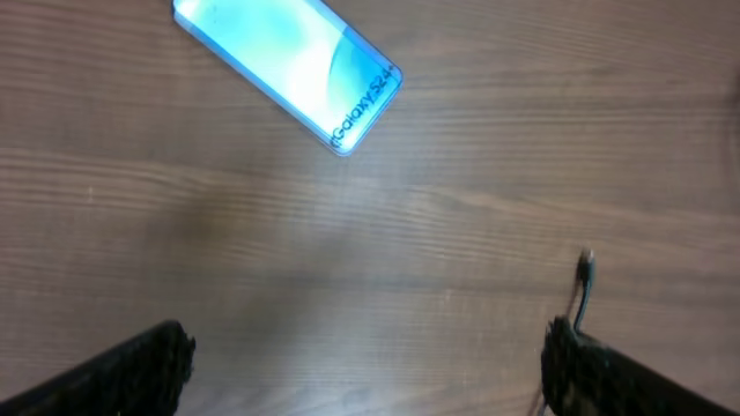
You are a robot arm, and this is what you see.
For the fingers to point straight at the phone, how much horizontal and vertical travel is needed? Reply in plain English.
Move 60 millimeters left and 61 millimeters up to align with the phone.

